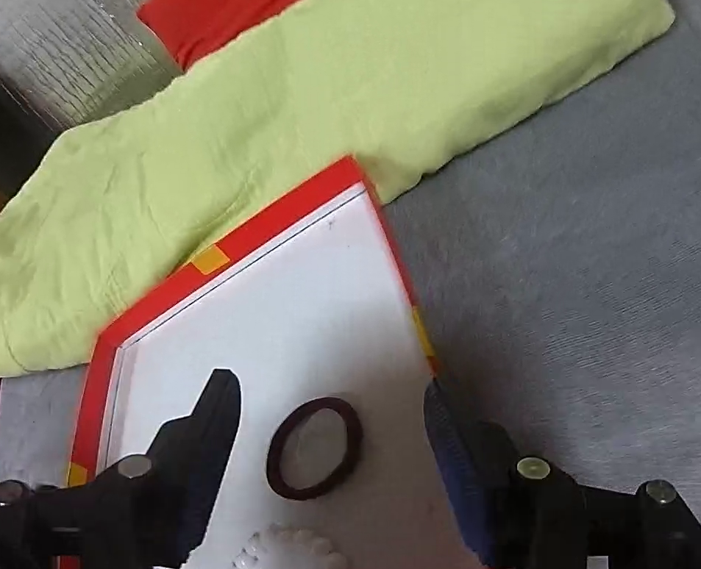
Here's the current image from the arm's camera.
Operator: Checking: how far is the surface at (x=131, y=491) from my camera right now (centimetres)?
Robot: 6.9
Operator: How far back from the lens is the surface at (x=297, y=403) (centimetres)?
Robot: 22.2
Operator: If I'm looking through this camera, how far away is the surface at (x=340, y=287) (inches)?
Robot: 9.9
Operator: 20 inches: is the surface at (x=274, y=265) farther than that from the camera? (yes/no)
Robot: no
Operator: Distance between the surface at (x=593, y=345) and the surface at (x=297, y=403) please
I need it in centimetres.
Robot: 14.3
